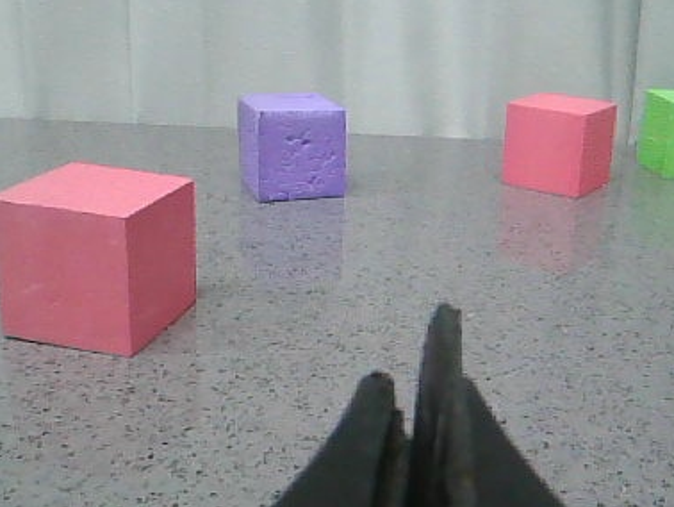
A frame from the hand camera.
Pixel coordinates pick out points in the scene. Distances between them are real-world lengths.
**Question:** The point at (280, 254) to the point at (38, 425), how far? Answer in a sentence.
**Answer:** The vector from the point at (280, 254) to the point at (38, 425) has a length of 18.8 cm.

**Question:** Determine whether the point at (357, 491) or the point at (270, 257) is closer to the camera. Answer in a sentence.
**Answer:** Comparing how far the point at (357, 491) and the point at (270, 257) are from the camera, the nearer is the point at (357, 491).

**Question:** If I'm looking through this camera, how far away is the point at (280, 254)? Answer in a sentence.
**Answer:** The distance from the camera to the point at (280, 254) is 48.2 cm.

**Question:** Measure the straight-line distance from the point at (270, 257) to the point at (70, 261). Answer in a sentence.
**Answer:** As the crow flies, the point at (270, 257) to the point at (70, 261) is 13.5 cm.

